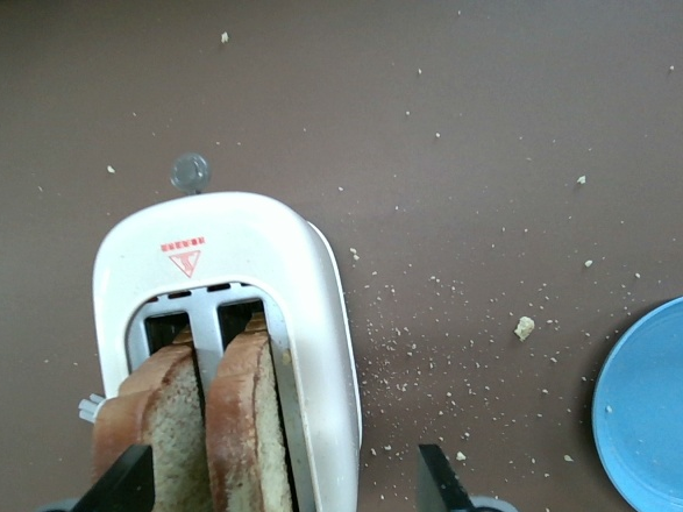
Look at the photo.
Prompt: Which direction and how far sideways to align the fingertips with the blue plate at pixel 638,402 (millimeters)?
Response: right by 274 millimeters

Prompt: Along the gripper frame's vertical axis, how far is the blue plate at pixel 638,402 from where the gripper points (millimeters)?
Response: down by 51 millimeters

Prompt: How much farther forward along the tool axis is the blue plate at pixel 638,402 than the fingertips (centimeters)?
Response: about 19.7 centimeters

